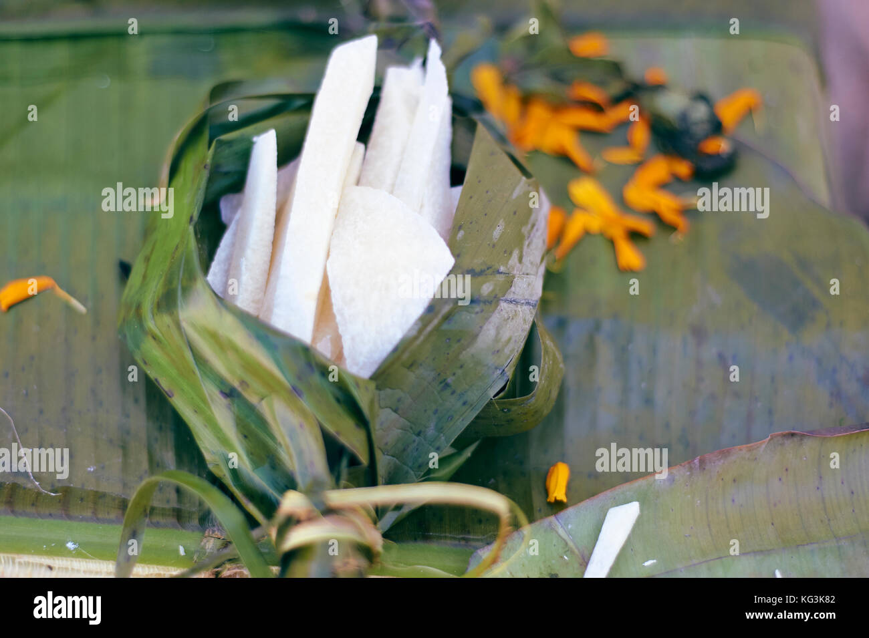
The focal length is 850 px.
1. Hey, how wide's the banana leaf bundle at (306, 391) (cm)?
12
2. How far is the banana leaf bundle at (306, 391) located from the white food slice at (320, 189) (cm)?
6
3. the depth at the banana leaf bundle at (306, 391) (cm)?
20
